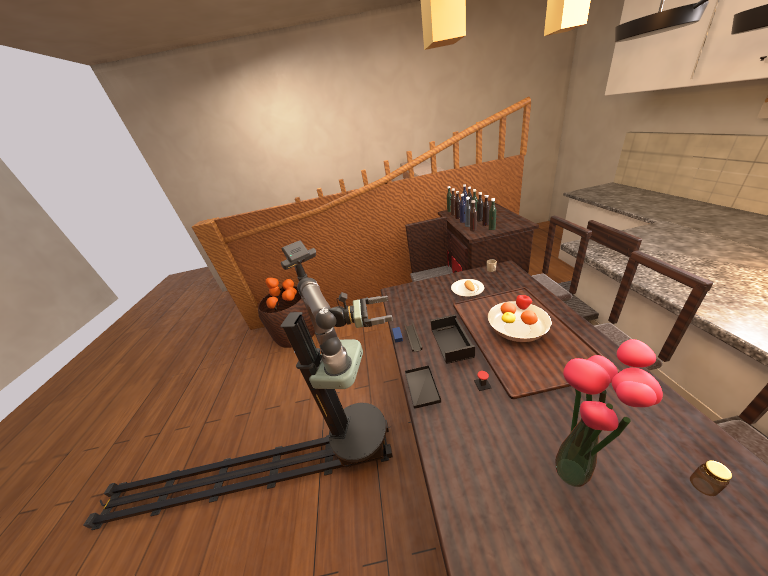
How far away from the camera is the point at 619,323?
195.8 cm

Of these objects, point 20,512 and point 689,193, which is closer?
point 20,512

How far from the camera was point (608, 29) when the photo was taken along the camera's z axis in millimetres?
3141

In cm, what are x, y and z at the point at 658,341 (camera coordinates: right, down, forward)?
(171.9, 33.5, 170.3)

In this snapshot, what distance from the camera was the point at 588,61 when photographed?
346.6cm

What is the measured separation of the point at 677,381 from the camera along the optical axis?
164.1cm

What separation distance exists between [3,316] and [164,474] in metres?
3.843

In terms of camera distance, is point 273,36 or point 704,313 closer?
point 704,313

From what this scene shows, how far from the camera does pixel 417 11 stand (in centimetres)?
323.0

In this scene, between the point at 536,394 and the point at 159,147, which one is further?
the point at 159,147

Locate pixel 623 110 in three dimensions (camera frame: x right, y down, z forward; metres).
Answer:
(2.793, -2.070, 3.172)

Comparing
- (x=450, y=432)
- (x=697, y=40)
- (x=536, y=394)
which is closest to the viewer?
(x=450, y=432)

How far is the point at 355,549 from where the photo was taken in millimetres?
1582

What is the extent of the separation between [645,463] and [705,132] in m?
3.198

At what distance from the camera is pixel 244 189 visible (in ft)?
13.001

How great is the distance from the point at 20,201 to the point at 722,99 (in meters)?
8.554

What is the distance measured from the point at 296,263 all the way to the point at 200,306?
4036 mm

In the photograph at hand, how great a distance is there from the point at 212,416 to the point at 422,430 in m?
2.231

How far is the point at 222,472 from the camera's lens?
2.080 meters

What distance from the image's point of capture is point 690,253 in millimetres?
1840

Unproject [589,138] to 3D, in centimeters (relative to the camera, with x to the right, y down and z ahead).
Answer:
(279.0, -203.0, 369.3)

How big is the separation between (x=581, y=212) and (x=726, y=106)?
1256mm

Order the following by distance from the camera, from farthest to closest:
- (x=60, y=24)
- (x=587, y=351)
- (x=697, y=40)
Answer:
(x=60, y=24) > (x=697, y=40) > (x=587, y=351)
